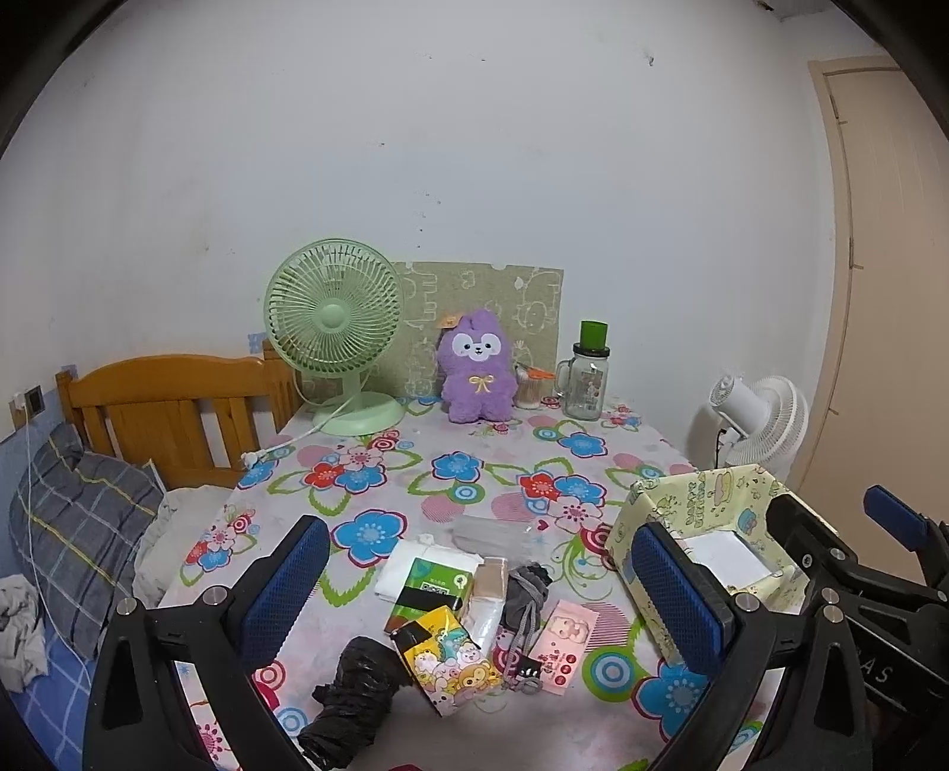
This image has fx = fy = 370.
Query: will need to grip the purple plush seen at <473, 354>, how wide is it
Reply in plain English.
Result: The purple plush seen at <473, 354>: about 4.9 inches.
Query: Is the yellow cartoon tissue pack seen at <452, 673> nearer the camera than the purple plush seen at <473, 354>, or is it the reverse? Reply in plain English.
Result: The yellow cartoon tissue pack is closer to the camera.
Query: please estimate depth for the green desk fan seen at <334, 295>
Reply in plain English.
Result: Approximately 18.7 inches.
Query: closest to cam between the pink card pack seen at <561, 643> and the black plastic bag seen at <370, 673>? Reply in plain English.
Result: That's the black plastic bag.
